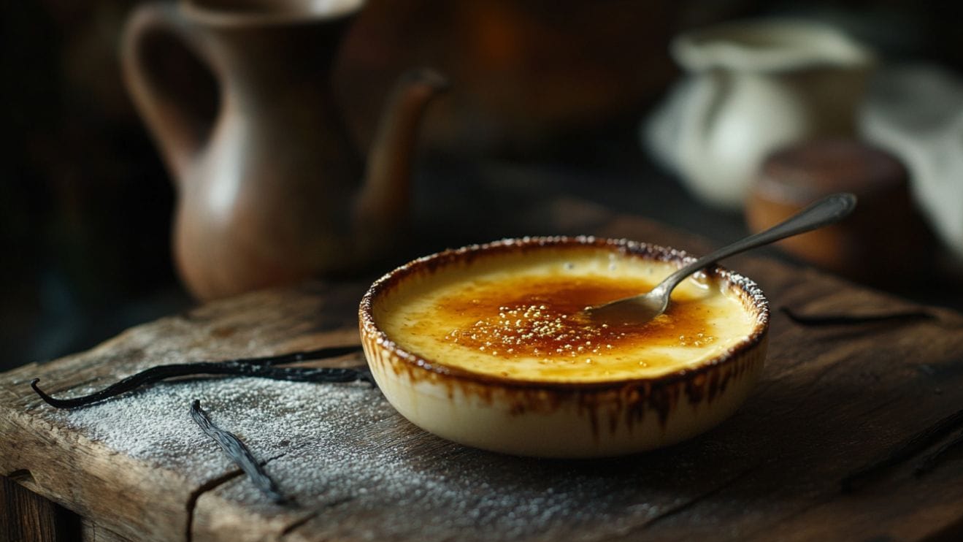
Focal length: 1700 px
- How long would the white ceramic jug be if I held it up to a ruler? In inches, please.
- approximately 4.5 in
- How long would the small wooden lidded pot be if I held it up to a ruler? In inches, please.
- approximately 3.4 in
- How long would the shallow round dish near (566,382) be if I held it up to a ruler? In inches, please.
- approximately 4.5 in
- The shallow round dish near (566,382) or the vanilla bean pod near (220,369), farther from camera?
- the vanilla bean pod
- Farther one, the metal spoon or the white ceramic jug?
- the white ceramic jug
